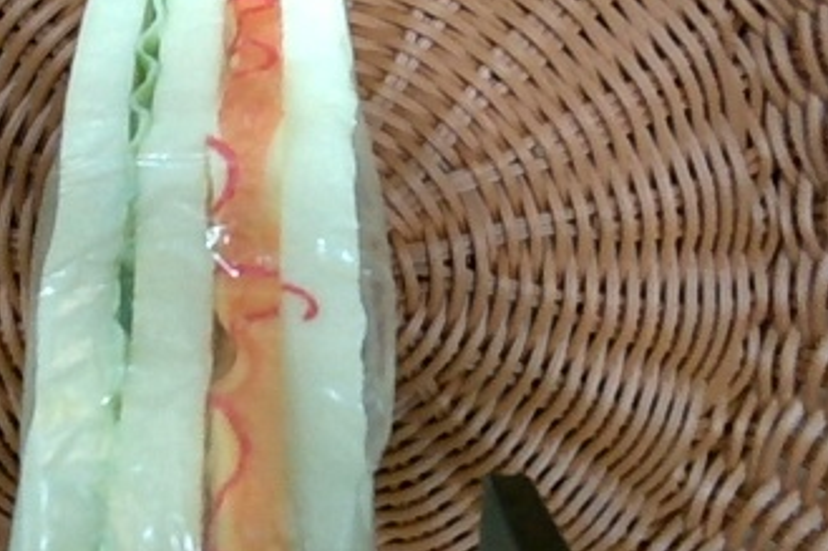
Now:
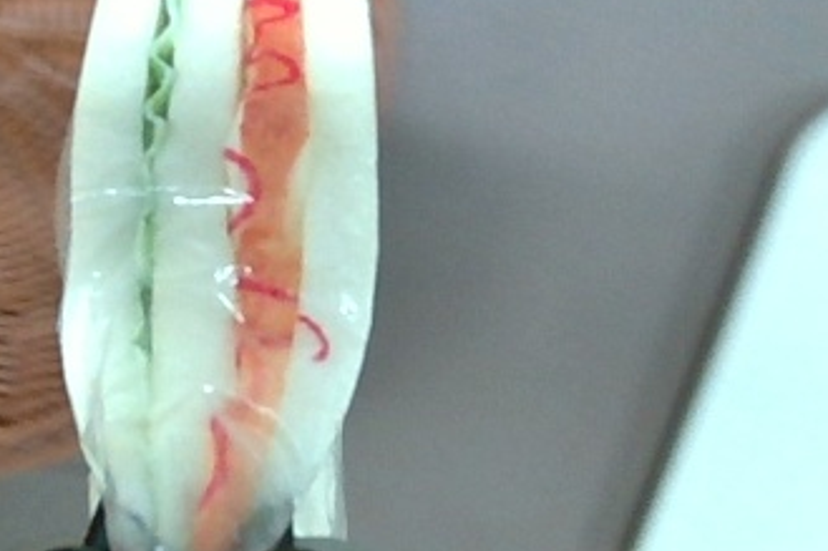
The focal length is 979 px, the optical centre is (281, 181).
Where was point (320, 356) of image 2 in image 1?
moved
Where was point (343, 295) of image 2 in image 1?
moved
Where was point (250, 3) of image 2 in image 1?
moved
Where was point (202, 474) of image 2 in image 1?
moved
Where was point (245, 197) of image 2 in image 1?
moved
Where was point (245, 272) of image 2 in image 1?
moved
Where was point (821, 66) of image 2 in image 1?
out of view
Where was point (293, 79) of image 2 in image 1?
moved
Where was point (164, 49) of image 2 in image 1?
moved
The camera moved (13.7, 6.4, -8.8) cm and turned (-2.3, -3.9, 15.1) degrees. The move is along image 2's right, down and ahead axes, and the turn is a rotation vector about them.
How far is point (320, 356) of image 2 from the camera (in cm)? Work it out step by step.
In image 1: it moved, so can't triangulate
Depth ≈ 13.7 cm
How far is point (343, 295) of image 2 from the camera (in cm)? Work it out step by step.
In image 1: it moved, so can't triangulate
Depth ≈ 14.1 cm
